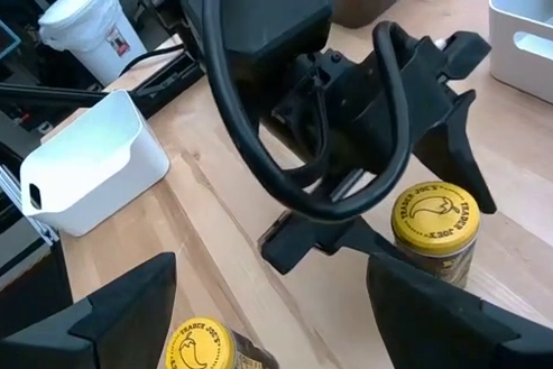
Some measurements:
In top-left-origin pixel coordinates, is the y of the lid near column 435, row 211 minus the y of the yellow-lidded spice jar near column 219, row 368 positive or negative?
Answer: Negative.
Which horizontal direction in the camera image points from the lid toward the yellow-lidded spice jar: left or right?
Answer: Left.
Suppose you stand behind the camera facing the same way. Which shoulder, right or left, is the lid closer to?
Answer: Right.
In a y-up frame laid over the photo, is the y component of the offset vector from the yellow-lidded spice jar toward the lid negative or positive?
Answer: Positive.
